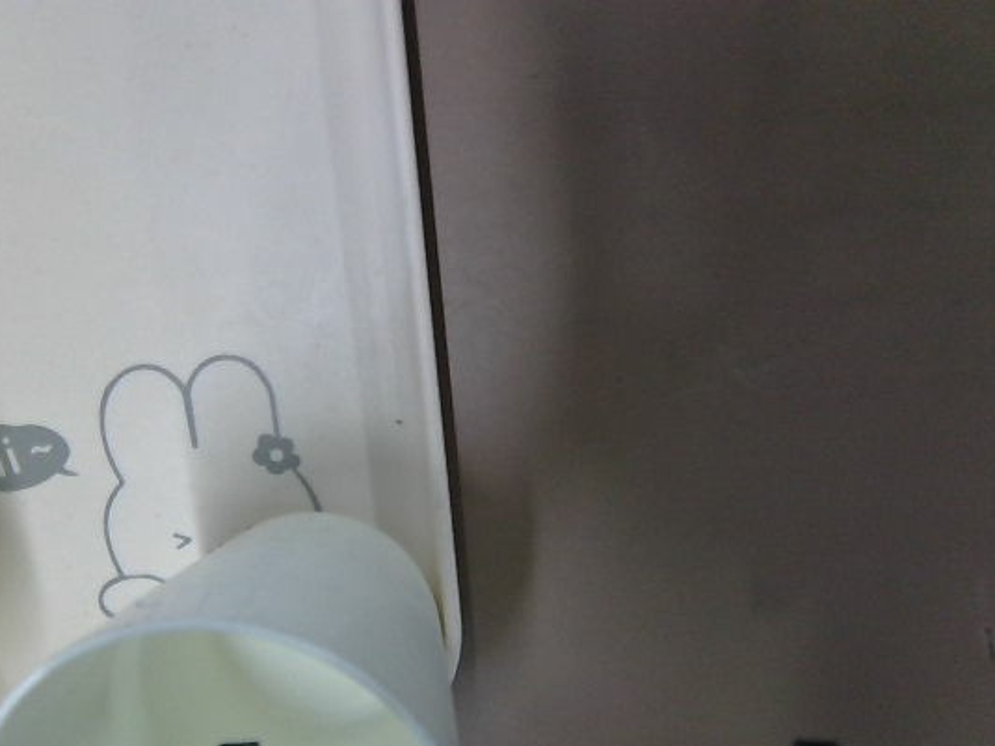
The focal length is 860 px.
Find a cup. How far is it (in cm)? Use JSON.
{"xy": [296, 642], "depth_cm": 12.4}
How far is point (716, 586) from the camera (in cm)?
20.9
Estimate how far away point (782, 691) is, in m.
0.215
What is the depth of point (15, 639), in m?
0.216
